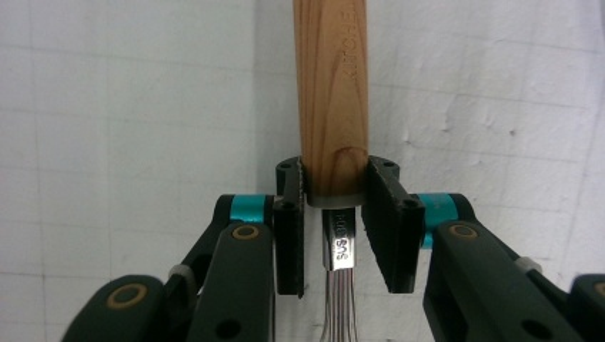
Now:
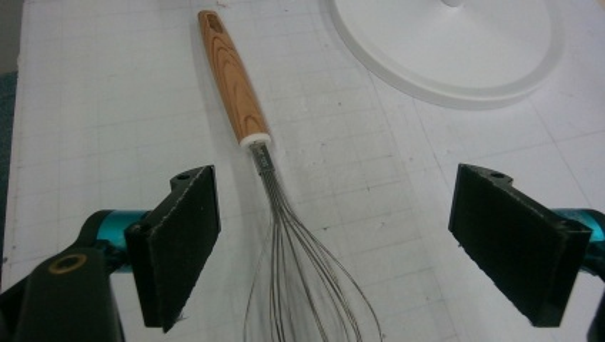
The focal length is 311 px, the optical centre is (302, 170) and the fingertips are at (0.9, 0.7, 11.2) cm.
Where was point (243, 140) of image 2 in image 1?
[318, 200]
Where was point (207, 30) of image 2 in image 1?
out of view
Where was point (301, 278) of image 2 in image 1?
out of view
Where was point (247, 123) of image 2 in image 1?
[337, 164]
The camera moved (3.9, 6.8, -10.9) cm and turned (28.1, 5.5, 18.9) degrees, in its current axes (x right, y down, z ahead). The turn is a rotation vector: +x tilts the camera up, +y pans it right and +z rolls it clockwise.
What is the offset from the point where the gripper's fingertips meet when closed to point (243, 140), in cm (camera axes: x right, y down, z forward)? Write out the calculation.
Same point in image 1: (318, 200)
Lens distortion: small
Without the rotation = (318, 200) rotated by (-28.1, -5.5, -18.9) degrees = (327, 370)
Parallax in y = 370 - 140 = 230 px
Pixels from centre = 370 - 170 = 200 px
Depth = (focal length * move down - pixels from centre * move ahead) / parallax = (311 * 6.8 - 200 * (-10.9)) / 230 = (2114.8 - (-2180)) / 230 = 4294.8 / 230 = 18.7 cm
Right of the camera = (x - centre x) * depth / focal length = (243 - 302) * 18.7 / 311 = -3.5 cm
Down from the camera = (y - centre y) * depth / focal length = (140 - 170) * 18.7 / 311 = -1.8 cm
Offset = (right, down, depth) - fingertips = (-3.5, -1.8, 18.7) - (0.9, 0.7, 11.2) = (-4.4, -2.5, 7.5) cm
Between the fingers? no
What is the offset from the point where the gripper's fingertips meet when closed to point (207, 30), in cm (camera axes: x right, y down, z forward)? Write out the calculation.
Same point in image 1: out of view, so can't triangulate
Depth by eye ≈ 22.2 cm
Right of the camera = (x - centre x) * depth / focal length = (207 - 302) * 22.2 / 311 = -6.8 cm
Down from the camera = (y - centre y) * depth / focal length = (30 - 170) * 22.2 / 311 = -10.0 cm
Offset = (right, down, depth) - fingertips = (-6.8, -10.0, 22.2) - (0.9, 0.7, 11.2) = (-7.7, -10.7, 11.0) cm
Between the fingers? no
